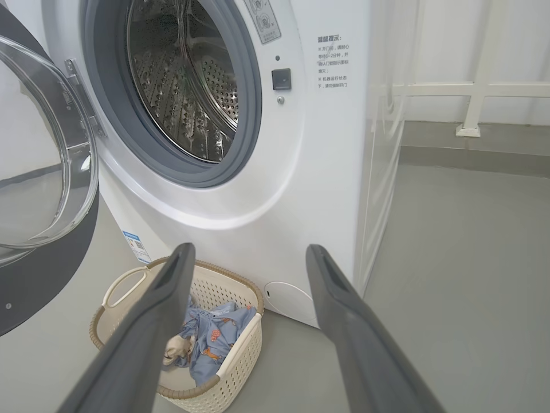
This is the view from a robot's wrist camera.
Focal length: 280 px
Checking: how far is the surface at [98, 46] from my camera right now?
43.6 cm.
Depth of the surface at [397, 66] from the viewer?
40.0 cm.
how far is it the surface at [547, 270] to the surface at [511, 328]
20.2 cm.
what is distance of the surface at [208, 225] to the camera
52.0 cm.
Please tell me the depth of the surface at [30, 374] as seen from the camera.
51.9 cm.
